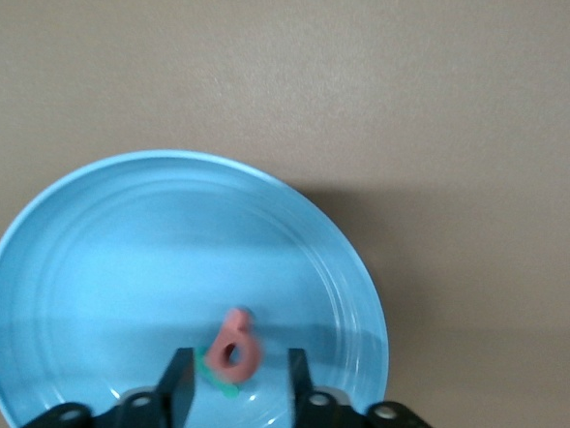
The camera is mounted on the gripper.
Input: Is my end effector aligned on the blue plate @ (x=121, y=268) inside 5 cm?
Output: no
Input: From the fingertips, how far forward (along the gripper axis) is the blue plate @ (x=121, y=268)? Answer in centimetres.
Output: around 3.2 cm
